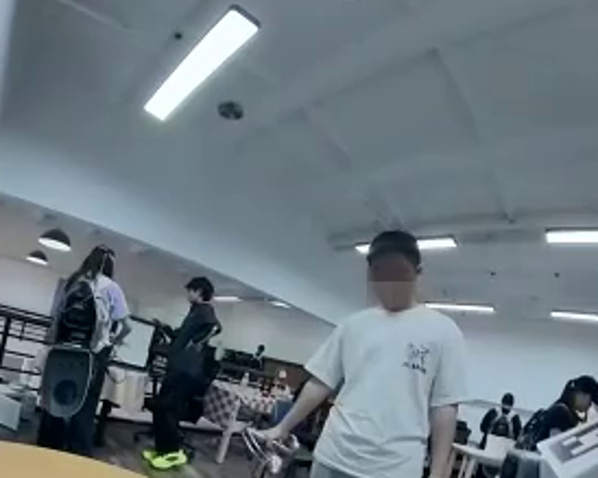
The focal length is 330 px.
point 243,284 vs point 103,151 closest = point 103,151
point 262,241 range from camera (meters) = 4.94
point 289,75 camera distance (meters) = 3.30
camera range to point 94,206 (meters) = 3.09
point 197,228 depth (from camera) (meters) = 4.10
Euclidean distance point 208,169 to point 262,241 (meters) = 1.29
